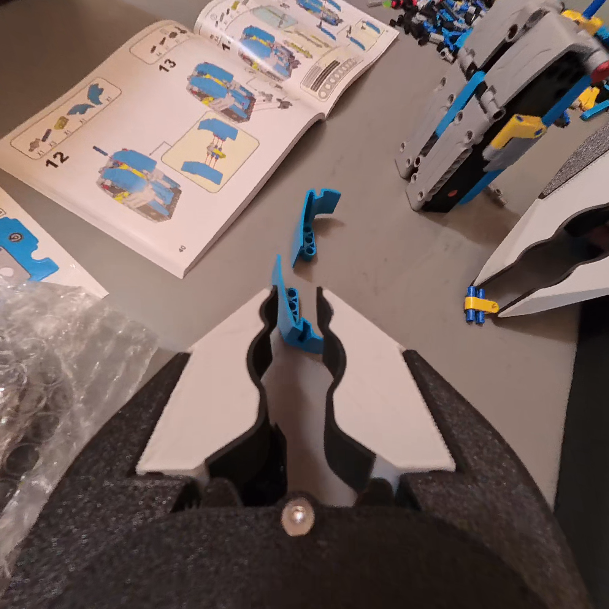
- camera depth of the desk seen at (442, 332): 8 inches.
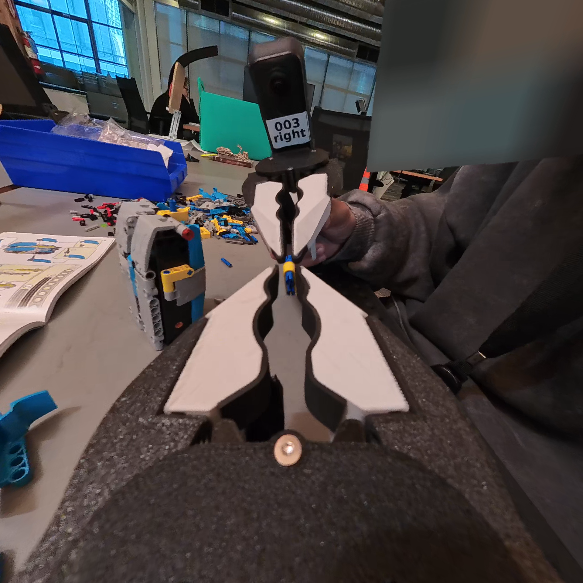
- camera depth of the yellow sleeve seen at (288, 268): 6 inches.
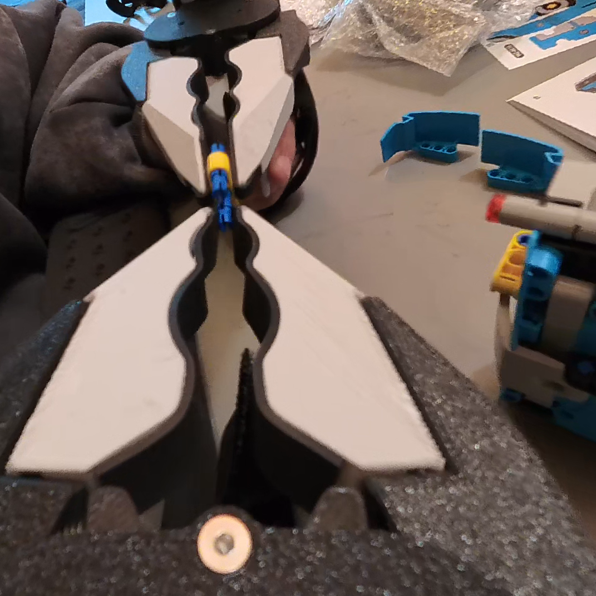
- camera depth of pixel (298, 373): 3 inches.
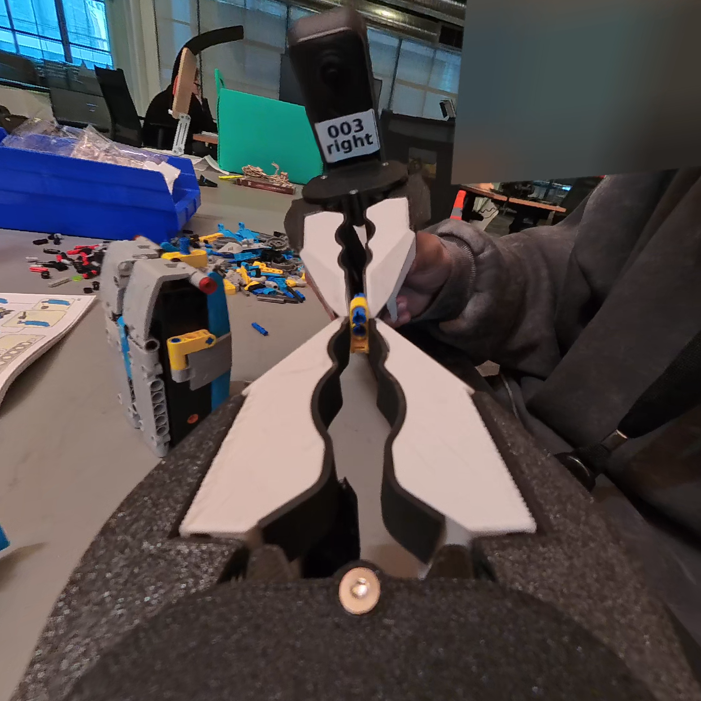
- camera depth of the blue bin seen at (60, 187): 19 inches.
